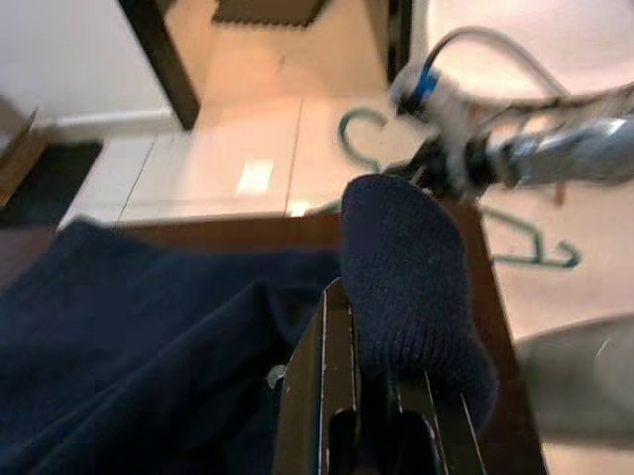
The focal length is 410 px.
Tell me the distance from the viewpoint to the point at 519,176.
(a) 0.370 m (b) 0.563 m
(a)
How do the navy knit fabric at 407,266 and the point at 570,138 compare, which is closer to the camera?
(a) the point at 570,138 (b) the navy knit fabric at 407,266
(b)
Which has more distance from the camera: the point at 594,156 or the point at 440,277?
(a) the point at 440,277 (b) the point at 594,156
(b)
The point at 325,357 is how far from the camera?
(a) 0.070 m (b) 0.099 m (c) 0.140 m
(a)
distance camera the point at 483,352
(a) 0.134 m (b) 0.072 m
(b)
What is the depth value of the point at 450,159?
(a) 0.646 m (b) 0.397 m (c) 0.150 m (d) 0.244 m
(b)
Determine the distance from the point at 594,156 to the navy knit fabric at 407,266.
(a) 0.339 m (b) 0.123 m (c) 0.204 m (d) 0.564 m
(a)
